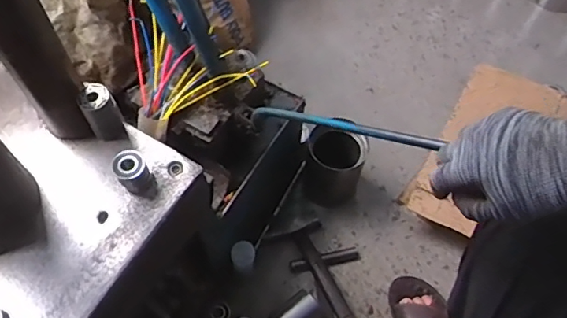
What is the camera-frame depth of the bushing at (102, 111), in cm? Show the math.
Edges: (84, 82), (117, 139)
Actual size parallel to the image plane ≈ 8.4 cm
Apparent size = √((117 - 84)² + (139 - 82)²) = 66 px
Focal length ≈ 500 px
Distance = focal length × actual size / apparent size = 500 × 8.4 / 66 = 63.6 cm
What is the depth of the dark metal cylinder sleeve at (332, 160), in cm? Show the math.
Edges: (340, 129), (321, 205)
Actual size parallel to the image plane ≈ 16.5 cm
Apparent size = √((340 - 321)² + (205 - 129)²) = 78 px
Distance = focal length × actual size / apparent size = 500 × 16.5 / 78 = 105.8 cm
